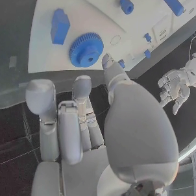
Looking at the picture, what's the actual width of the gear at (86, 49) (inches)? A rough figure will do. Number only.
2

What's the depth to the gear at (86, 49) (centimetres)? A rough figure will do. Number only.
12

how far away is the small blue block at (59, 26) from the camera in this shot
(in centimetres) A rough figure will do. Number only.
6

